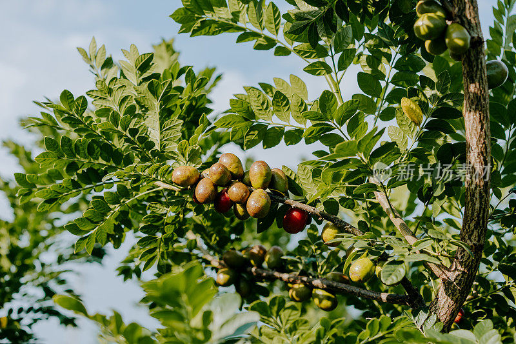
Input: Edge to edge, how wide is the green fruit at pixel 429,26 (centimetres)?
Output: 2.3 centimetres
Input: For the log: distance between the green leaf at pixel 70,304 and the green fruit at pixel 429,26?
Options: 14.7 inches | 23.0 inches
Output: 14.7 inches
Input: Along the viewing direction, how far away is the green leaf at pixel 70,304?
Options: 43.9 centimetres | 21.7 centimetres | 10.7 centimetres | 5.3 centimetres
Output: 43.9 centimetres
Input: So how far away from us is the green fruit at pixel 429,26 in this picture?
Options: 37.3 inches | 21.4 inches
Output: 21.4 inches
